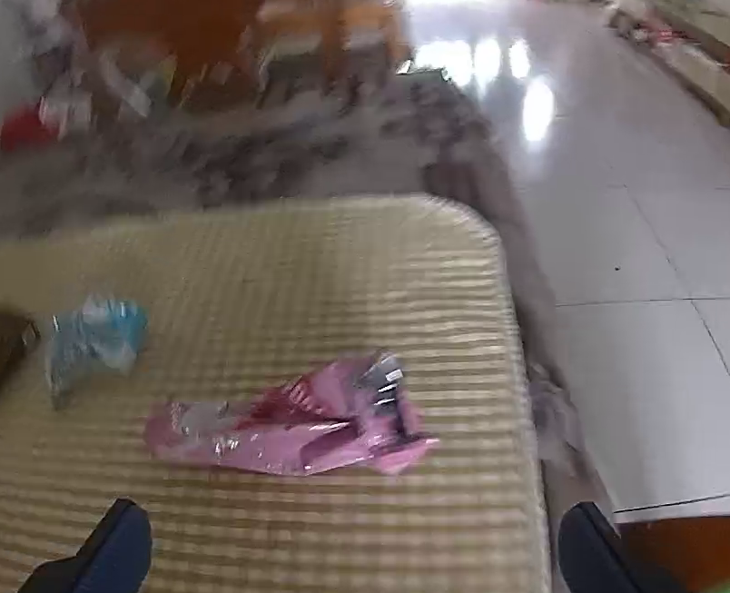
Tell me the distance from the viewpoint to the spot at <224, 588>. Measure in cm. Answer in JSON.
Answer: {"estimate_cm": 21.9}
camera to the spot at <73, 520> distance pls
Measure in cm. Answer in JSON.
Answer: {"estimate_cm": 25.3}
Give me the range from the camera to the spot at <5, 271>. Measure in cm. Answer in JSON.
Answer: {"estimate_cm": 45.8}
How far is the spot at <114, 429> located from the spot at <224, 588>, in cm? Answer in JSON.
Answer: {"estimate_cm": 12.7}
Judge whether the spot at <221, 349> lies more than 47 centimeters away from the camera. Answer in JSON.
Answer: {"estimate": false}
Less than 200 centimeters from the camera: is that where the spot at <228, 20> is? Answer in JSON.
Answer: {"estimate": true}
